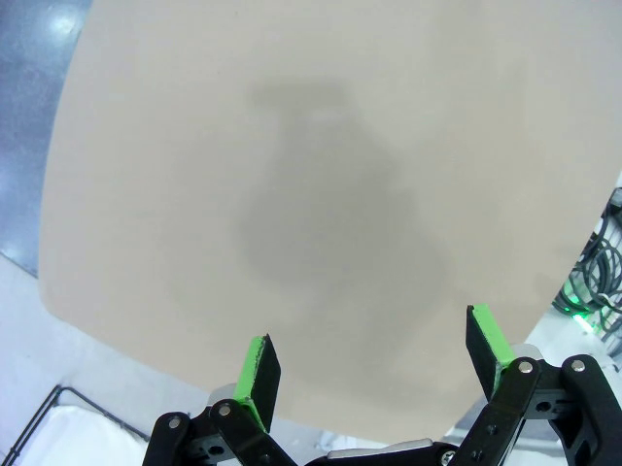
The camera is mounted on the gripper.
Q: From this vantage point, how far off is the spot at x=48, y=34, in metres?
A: Estimated at 1.004 metres.
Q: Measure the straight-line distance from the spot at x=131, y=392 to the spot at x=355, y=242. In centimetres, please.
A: Roughly 190.0 centimetres in a straight line.
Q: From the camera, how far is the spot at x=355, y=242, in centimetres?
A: Around 33.5 centimetres.
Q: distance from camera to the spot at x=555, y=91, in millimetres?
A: It's 272 millimetres away.
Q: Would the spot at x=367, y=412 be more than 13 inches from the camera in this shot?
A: yep
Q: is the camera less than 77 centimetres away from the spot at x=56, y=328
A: nope
